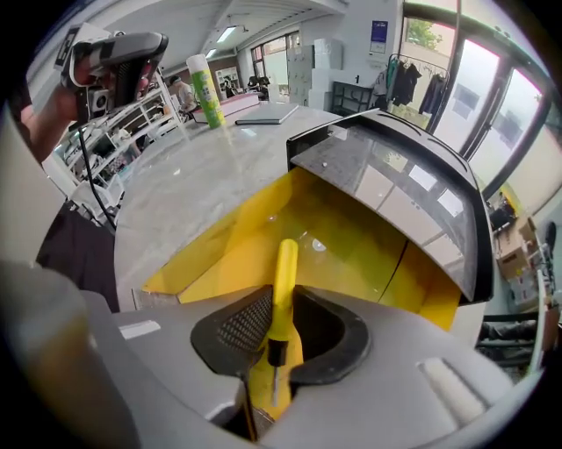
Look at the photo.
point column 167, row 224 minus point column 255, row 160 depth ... -5.9 centimetres.
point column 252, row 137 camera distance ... 28.1 centimetres.
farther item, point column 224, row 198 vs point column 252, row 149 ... Point column 252, row 149.
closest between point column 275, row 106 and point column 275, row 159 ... Point column 275, row 159.
